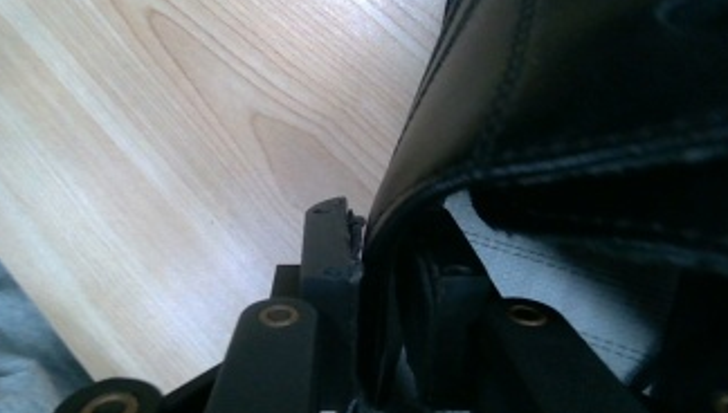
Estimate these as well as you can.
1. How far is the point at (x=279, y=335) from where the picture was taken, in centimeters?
The camera is 6.8 cm from the point at (x=279, y=335).
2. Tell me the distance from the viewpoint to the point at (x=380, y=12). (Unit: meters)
About 0.158 m.
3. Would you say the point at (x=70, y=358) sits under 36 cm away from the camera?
Yes.
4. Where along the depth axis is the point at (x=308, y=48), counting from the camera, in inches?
Estimated at 6.5 in.
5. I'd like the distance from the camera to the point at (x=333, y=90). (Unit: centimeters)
Estimated at 16.3 cm.
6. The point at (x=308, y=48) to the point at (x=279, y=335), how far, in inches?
~4.7 in
